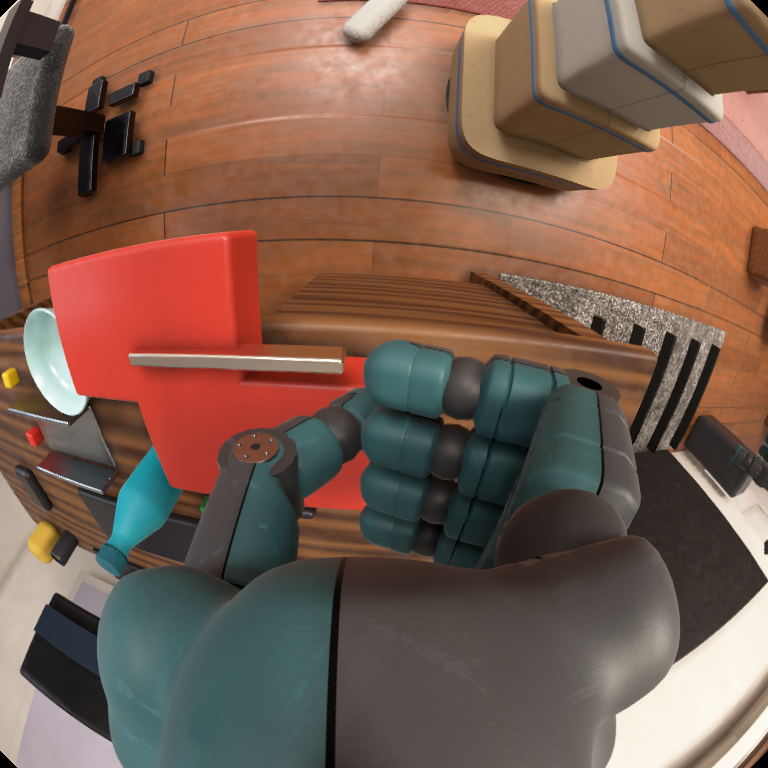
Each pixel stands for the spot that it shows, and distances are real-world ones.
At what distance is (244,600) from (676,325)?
1.74m

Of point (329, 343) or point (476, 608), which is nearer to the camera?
point (476, 608)

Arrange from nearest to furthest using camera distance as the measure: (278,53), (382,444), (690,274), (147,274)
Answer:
(382,444), (147,274), (278,53), (690,274)

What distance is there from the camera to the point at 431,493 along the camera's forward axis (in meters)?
0.13

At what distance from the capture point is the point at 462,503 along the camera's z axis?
120 mm

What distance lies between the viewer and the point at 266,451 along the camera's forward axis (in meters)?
0.11

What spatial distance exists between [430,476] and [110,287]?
10.75 inches

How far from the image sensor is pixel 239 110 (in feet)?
2.27

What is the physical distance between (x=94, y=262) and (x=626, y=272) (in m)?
1.47

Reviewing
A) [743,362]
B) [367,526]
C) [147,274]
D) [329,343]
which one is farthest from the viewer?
[743,362]

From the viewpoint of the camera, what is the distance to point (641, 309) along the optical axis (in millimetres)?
1012

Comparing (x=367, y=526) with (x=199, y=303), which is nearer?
(x=367, y=526)

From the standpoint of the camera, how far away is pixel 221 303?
0.20 metres

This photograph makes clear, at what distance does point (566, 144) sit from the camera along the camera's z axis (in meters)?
0.56

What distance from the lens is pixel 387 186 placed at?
850 millimetres

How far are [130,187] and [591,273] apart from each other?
175.6 cm

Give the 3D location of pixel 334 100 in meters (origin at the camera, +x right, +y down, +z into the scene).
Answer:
(-0.152, -0.873, 0.704)

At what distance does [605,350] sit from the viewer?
12.53 inches

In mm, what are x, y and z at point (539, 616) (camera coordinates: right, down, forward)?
(18, 27, 27)

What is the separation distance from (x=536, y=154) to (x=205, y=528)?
0.97 m

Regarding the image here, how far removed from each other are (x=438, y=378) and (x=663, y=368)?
4.681 feet

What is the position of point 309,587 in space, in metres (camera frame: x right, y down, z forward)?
(-0.008, 0.021, 0.028)

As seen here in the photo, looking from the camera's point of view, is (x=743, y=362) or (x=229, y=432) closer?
(x=229, y=432)
